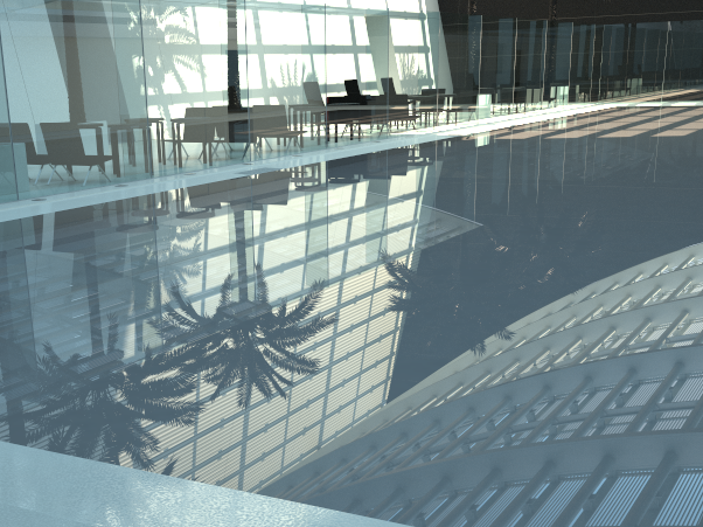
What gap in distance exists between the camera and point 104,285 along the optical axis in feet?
25.5

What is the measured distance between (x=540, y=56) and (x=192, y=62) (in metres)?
18.2

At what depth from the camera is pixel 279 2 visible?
18.6 metres

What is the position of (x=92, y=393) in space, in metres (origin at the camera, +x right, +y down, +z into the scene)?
(-1.31, 0.65, 5.05)

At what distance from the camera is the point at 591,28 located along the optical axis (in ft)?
122

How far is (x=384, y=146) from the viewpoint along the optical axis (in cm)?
2130

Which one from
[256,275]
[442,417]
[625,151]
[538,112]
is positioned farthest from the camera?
[538,112]

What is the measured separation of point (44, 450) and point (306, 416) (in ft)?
3.93

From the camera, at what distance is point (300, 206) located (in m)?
12.3

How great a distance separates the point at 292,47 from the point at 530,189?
7.25 m

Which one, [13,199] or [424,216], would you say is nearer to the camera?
[424,216]

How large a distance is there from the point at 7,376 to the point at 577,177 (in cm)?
1083

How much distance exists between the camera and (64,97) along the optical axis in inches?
544

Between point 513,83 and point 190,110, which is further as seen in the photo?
point 513,83

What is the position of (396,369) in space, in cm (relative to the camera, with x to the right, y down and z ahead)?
(24, 56, 543)

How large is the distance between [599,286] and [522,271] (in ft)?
2.49

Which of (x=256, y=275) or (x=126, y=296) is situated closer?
(x=126, y=296)

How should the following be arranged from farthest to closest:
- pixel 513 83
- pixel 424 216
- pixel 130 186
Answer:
1. pixel 513 83
2. pixel 130 186
3. pixel 424 216

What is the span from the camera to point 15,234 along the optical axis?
10.5 meters

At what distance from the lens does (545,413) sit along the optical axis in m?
4.70

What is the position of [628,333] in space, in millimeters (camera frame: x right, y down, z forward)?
(1619, 422, 6135)

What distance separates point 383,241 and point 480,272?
1761 millimetres

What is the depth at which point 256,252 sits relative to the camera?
9.13 metres
